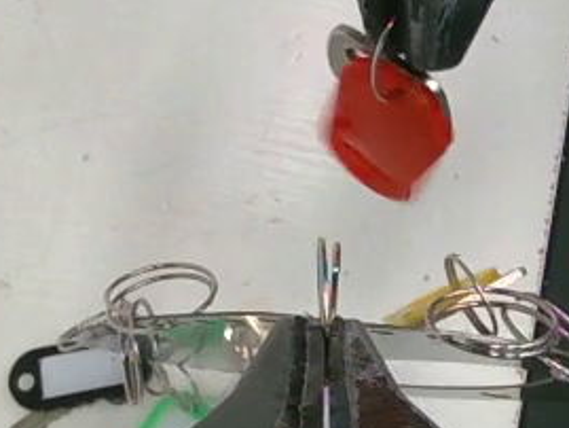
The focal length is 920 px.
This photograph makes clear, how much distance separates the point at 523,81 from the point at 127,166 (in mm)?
153

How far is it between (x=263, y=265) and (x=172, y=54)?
9.0cm

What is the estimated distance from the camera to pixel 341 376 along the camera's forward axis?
0.374 ft

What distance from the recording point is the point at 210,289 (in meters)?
0.330

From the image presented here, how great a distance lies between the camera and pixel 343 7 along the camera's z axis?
359 millimetres

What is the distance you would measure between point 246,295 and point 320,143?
0.208ft

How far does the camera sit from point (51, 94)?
0.352m

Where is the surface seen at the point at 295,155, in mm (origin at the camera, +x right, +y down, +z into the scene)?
(4, -22, 344)

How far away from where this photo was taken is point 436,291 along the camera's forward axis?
0.324 m

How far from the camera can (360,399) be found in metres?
0.105

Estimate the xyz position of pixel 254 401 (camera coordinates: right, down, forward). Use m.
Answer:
(-0.003, 0.021, 0.105)

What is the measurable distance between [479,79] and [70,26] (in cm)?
15.8

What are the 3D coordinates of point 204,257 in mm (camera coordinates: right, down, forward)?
(-28, 16, 335)

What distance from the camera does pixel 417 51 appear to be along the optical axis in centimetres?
13.5

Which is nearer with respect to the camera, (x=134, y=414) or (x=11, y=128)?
(x=134, y=414)

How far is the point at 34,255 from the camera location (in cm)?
33.6

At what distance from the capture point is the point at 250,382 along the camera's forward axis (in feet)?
0.372

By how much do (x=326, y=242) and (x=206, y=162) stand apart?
5.4cm

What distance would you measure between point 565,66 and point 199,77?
14.1cm
